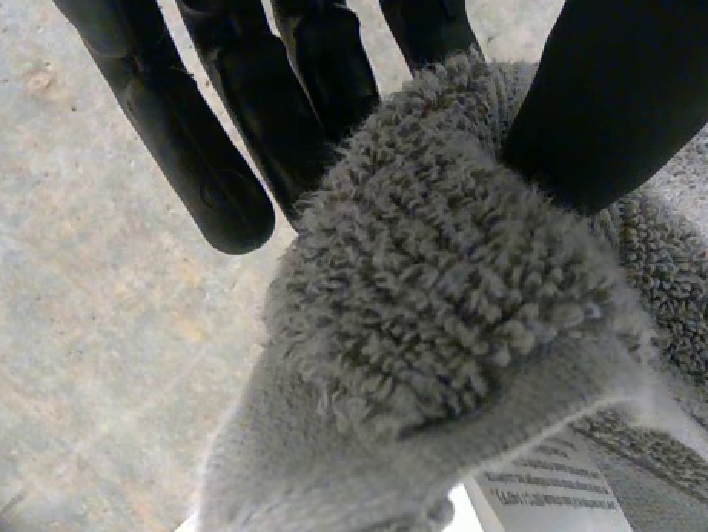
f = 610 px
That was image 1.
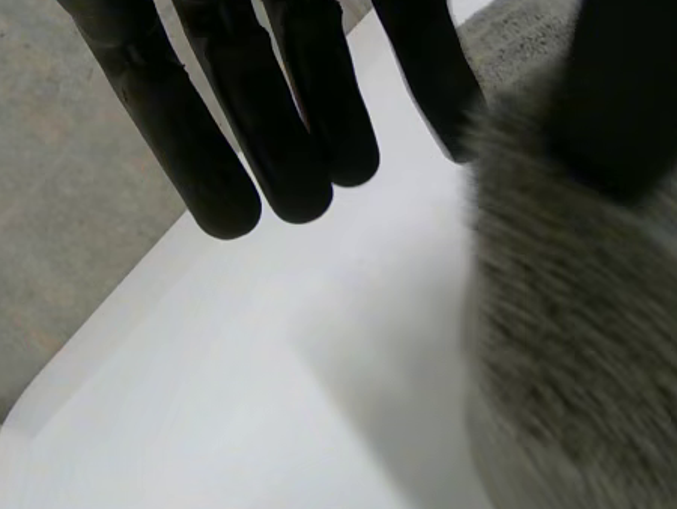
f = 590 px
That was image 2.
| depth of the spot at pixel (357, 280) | 25.3 cm |
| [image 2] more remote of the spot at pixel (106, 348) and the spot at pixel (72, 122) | The spot at pixel (72, 122) |
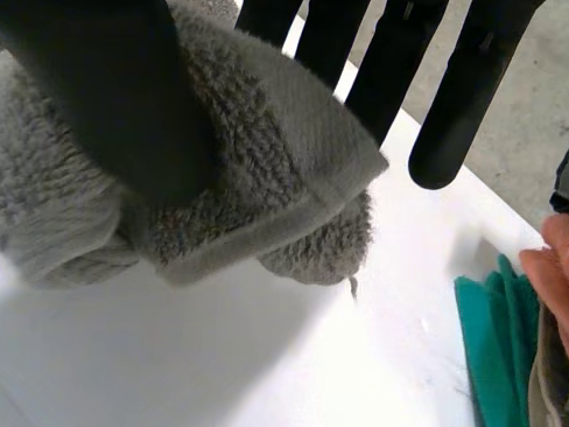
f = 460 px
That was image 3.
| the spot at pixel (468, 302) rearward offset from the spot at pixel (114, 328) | 13.9 cm |
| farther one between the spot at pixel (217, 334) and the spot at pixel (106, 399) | The spot at pixel (217, 334) |
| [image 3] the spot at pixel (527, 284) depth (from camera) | 30.4 cm |
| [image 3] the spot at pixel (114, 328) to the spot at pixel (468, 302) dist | 21.6 cm |
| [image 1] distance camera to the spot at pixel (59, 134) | 56.1 cm |
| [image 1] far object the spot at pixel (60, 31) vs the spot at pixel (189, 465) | The spot at pixel (189, 465) |
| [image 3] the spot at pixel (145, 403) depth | 13.7 cm |
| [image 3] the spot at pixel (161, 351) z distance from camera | 14.9 cm |
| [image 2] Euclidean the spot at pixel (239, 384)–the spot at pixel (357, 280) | 7.1 cm |
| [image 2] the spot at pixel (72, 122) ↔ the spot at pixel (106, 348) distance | 22.4 cm |
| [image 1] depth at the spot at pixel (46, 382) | 59.3 cm |
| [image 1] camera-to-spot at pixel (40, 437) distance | 59.9 cm |
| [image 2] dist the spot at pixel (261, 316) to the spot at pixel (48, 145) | 37.4 cm |
